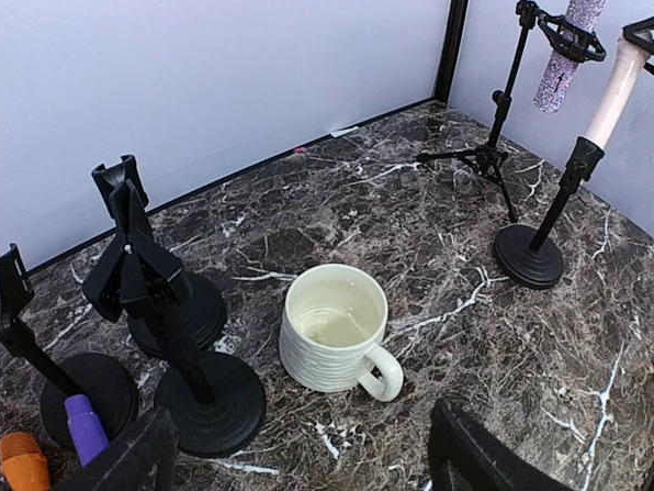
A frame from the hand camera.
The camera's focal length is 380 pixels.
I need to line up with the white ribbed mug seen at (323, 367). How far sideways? The side-to-side move that centers the gripper on the white ribbed mug is 2.1 cm to the right.
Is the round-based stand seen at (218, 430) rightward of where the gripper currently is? Nope.
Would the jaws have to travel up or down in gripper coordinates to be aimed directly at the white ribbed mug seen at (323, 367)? To aim directly at the white ribbed mug seen at (323, 367), the end effector must shift, in its own frame, down.
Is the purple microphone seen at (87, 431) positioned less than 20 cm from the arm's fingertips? Nope.
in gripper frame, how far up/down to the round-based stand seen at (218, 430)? The up/down move of the end effector in its own frame that lines it up with the round-based stand seen at (218, 430) is 19.6 cm down.
